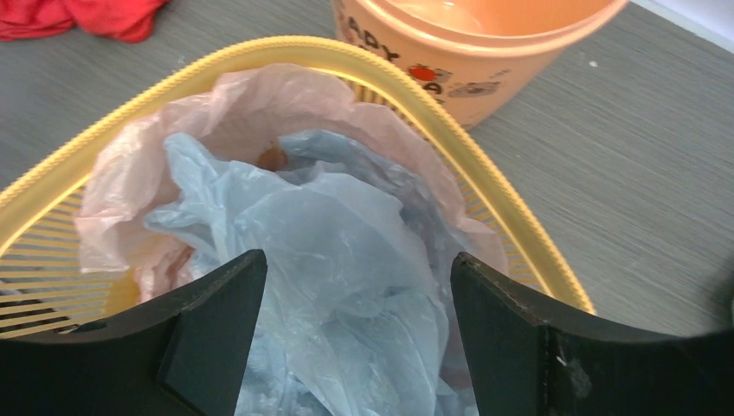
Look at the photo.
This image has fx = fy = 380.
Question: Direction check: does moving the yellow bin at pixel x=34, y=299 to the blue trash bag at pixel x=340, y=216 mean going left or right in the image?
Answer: right

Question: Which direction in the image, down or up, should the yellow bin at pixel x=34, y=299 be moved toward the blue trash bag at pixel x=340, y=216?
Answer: up

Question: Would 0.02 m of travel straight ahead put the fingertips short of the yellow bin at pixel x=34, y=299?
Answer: no

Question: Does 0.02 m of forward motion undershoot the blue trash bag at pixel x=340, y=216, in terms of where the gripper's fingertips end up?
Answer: yes

